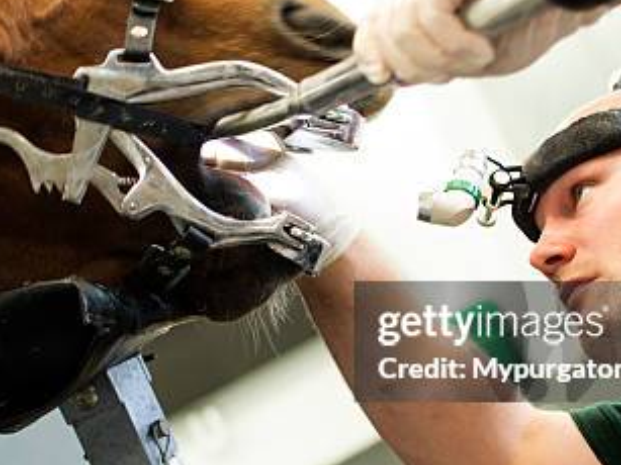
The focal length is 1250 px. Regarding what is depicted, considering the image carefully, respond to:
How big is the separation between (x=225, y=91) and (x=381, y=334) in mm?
377

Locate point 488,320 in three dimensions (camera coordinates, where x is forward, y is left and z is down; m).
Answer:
(1.67, -0.23, 0.12)

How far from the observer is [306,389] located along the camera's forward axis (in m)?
4.06

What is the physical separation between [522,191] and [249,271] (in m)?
0.37

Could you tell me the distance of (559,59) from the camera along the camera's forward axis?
10.5 ft

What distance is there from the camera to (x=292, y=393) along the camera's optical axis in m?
4.06

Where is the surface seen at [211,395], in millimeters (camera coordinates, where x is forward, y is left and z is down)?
(3943, 313, 514)

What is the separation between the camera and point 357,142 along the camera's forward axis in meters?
1.06

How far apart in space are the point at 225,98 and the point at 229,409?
313 cm

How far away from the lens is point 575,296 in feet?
4.06

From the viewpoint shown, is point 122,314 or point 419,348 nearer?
point 122,314

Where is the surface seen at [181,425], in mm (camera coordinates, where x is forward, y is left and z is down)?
(3955, 410, 612)

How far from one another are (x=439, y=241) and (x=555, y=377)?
172 cm

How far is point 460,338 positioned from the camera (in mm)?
1312

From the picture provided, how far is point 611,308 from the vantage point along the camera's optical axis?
1.20 m

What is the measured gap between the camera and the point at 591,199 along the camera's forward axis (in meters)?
1.20

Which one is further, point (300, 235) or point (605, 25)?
point (605, 25)

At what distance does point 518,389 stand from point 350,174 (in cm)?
31

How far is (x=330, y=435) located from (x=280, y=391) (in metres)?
0.22

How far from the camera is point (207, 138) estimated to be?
3.12 ft

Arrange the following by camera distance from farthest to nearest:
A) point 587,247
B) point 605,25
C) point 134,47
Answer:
point 605,25
point 587,247
point 134,47

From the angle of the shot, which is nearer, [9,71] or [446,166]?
[9,71]

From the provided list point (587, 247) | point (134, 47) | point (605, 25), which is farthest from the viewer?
point (605, 25)
